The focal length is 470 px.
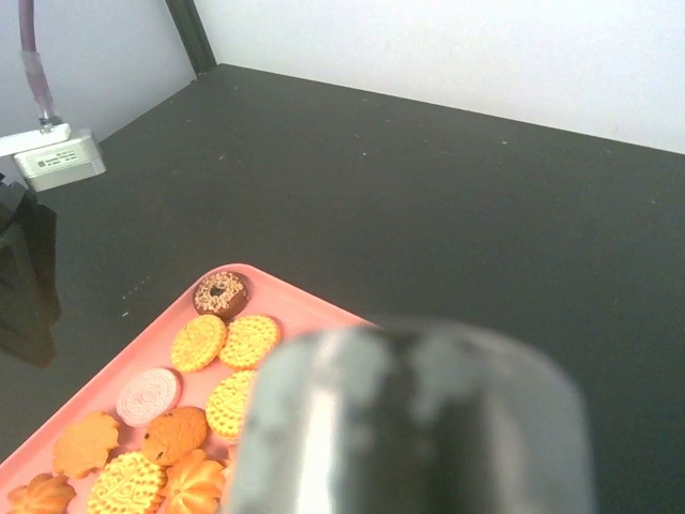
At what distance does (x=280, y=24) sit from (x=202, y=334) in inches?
19.31

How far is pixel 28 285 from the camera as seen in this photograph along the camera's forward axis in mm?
281

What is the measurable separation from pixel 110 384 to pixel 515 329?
30.5 centimetres

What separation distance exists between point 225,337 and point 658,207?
1.277 feet

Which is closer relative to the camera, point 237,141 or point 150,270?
point 150,270

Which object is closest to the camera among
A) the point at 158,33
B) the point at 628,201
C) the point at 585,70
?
the point at 628,201

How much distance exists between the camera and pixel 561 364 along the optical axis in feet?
1.02

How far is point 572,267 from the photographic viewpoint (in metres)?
0.36

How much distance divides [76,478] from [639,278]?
42.4cm

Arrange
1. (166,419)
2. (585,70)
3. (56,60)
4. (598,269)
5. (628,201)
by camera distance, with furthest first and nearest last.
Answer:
1. (56,60)
2. (585,70)
3. (628,201)
4. (598,269)
5. (166,419)

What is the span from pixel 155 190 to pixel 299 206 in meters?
0.18

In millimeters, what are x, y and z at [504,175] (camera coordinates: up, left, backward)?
(83, -165, -457)

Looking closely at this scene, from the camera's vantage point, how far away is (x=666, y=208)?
39.0 cm

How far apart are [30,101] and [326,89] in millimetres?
379

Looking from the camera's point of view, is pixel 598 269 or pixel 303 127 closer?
pixel 598 269

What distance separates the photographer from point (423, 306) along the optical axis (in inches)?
14.31

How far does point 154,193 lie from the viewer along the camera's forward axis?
533mm

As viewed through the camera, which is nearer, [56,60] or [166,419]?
[166,419]

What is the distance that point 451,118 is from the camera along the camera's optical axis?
0.54 m

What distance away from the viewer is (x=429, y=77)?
58.1cm

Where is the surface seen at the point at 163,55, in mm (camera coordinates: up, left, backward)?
(312, 275, -738)

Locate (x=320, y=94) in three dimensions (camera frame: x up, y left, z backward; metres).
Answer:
(0.221, 0.028, -0.636)

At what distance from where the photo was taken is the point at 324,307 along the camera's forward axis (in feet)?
1.21
